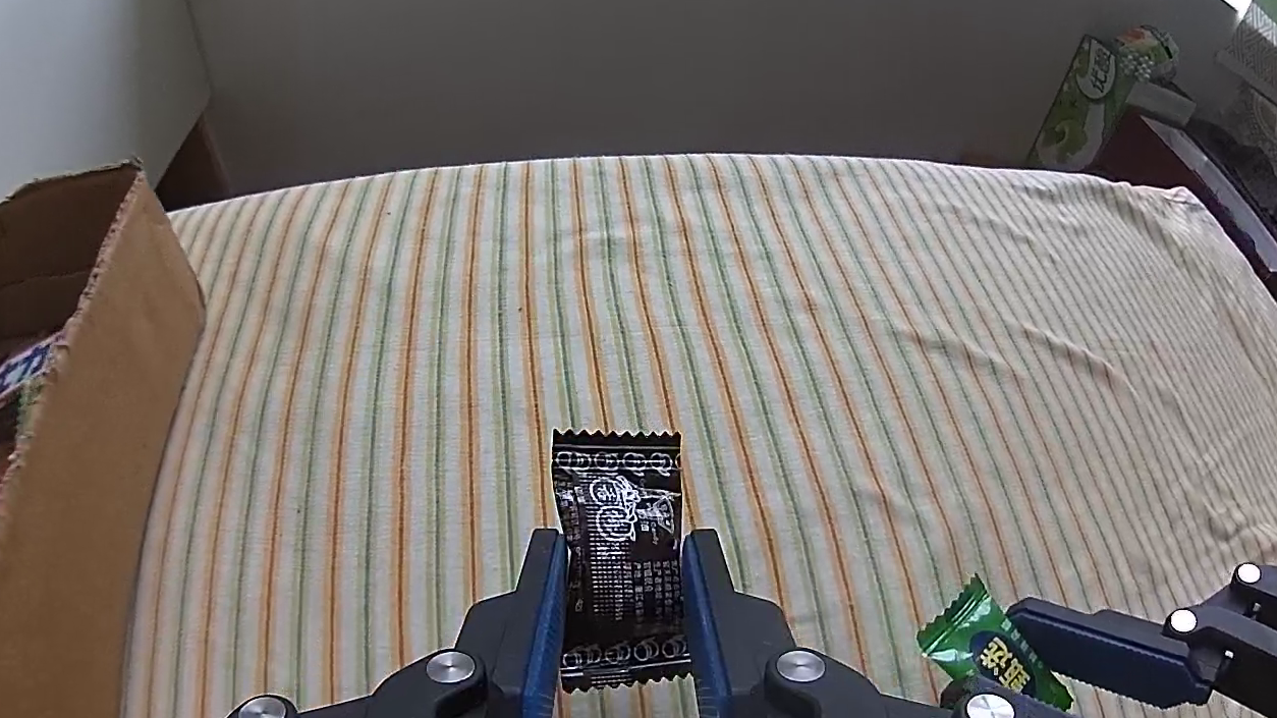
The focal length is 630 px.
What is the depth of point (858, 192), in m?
0.247
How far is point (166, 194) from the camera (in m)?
0.542
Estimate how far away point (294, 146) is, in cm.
60.3
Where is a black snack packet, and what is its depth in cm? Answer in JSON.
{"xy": [624, 556], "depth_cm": 11.6}
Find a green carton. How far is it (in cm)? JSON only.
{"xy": [1096, 103], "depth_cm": 61.6}
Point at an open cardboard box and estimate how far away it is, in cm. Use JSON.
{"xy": [88, 444], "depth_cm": 10.9}
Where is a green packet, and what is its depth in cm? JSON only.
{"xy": [989, 643], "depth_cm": 12.2}
